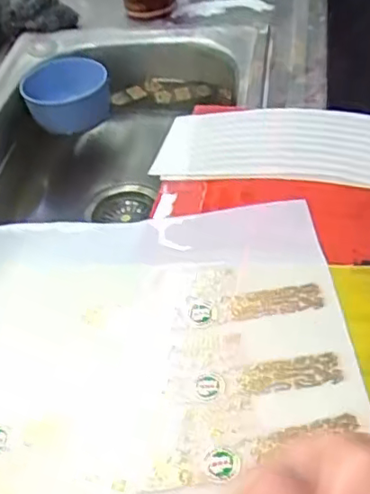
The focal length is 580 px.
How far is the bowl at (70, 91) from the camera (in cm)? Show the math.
Endpoints: (20, 94), (110, 94)
True size ~ 11.6 cm
Size in pixels = 110 - 20 = 90 px
Distance from the camera = focal length * true size / size in pixels = 580 * 11.6 / 90 = 74.8 cm
